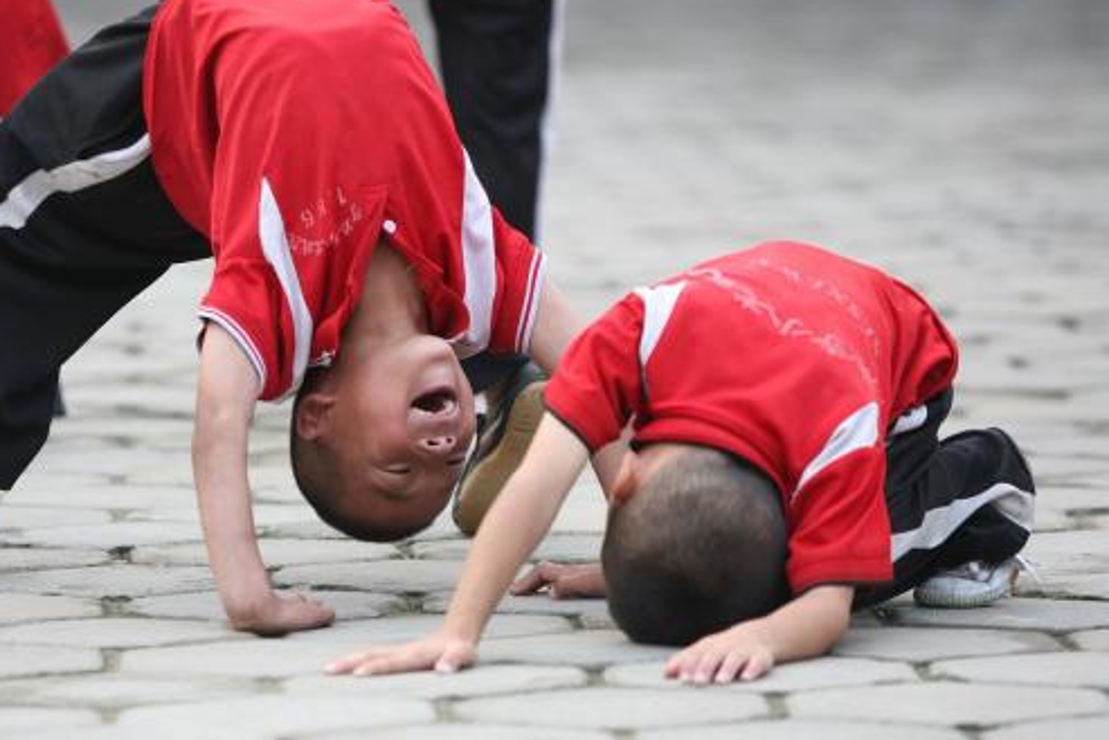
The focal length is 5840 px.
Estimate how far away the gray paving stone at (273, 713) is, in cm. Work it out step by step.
Opposite edges: (120, 717), (431, 715)
Physical span: about 38.6 cm
Apparent span = sqrt((431 - 120)^2 + (717 - 715)^2) = 311 px
Depth = focal length * physical span / apparent span = 5840 * 38.6 / 311 = 724.8 cm
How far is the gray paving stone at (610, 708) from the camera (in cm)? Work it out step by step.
Opposite edges: (455, 708), (766, 708)
Physical span: about 38.9 cm
Apparent span = 766 - 455 = 311 px
Depth = focal length * physical span / apparent span = 5840 * 38.9 / 311 = 730.5 cm
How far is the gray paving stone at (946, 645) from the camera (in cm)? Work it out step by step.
Opposite edges: (842, 641), (1057, 648)
Physical span: about 29.6 cm
Apparent span = sqrt((1057 - 842)^2 + (648 - 641)^2) = 215 px
Depth = focal length * physical span / apparent span = 5840 * 29.6 / 215 = 804.0 cm
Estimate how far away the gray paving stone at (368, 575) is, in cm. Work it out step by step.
Opposite edges: (278, 575), (458, 575)
Physical span: about 28.1 cm
Apparent span = 458 - 278 = 180 px
Depth = focal length * physical span / apparent span = 5840 * 28.1 / 180 = 911.7 cm
